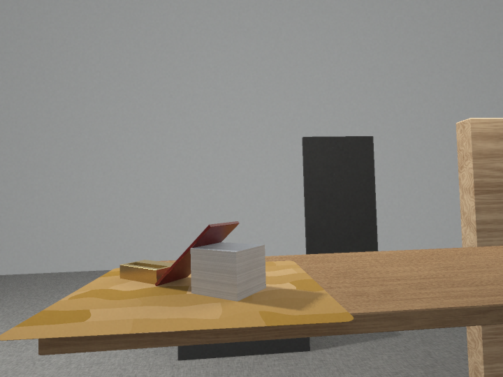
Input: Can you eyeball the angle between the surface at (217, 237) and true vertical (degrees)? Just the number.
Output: 50
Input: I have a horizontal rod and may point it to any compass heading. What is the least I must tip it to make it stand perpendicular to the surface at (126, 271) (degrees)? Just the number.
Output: 0
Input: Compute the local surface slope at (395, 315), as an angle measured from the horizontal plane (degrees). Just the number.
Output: 88
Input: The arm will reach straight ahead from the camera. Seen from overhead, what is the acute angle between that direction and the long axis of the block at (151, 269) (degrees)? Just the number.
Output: 56
